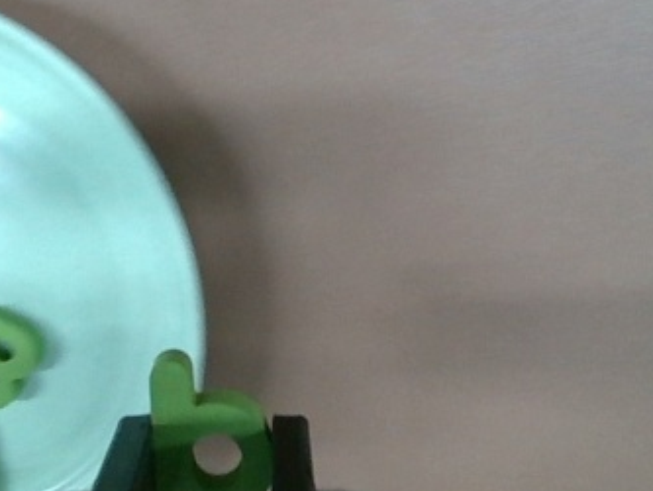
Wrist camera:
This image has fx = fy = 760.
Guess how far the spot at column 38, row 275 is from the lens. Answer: It's 23.9 centimeters away.
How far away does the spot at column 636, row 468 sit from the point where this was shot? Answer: Looks like 24.7 centimeters.
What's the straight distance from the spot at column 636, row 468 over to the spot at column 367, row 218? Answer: approx 11.3 centimeters
